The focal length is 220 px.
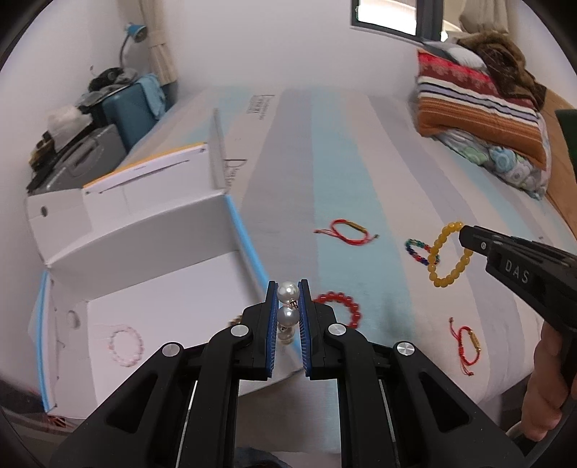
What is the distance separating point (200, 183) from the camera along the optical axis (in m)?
0.464

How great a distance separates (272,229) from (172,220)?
17.8 centimetres

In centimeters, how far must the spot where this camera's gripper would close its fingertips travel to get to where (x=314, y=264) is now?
21.6

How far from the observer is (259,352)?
0.226 feet

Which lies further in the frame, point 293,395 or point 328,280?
point 328,280

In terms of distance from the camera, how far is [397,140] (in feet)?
2.250

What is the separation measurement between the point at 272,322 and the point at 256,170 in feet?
1.608

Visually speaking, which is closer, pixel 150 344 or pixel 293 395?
pixel 293 395

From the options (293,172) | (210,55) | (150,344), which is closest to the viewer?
(150,344)

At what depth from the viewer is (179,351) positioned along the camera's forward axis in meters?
0.061

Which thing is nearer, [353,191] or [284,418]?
[284,418]

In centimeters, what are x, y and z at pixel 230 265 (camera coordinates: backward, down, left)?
(-34.1, 4.6, 8.9)

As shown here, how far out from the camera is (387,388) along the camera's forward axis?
5.7 centimetres

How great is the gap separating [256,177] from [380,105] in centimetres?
81.7

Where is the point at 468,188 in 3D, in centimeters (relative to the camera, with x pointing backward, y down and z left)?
(-51.5, -15.2, -57.7)

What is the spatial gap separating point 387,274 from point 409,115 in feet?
3.109

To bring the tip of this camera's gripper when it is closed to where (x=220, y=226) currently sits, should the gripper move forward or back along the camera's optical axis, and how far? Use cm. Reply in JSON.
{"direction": "forward", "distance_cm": 17.9}

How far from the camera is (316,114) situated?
0.789 m

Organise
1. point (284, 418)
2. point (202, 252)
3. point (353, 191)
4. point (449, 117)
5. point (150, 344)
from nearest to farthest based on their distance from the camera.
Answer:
point (284, 418) → point (150, 344) → point (202, 252) → point (353, 191) → point (449, 117)

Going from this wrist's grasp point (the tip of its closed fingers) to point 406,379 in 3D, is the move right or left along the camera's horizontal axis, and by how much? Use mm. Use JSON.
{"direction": "right", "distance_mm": 35}

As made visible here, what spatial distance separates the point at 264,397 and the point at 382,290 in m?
0.227

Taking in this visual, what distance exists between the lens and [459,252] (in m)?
0.350

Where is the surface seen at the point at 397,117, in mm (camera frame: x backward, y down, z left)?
(-820, -546, -507)

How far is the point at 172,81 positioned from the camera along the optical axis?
2.762 feet

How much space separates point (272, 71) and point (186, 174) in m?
0.873

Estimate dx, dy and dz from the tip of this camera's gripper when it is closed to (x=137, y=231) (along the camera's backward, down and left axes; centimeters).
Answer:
(-11.8, -4.1, 19.9)

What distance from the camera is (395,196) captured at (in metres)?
0.464
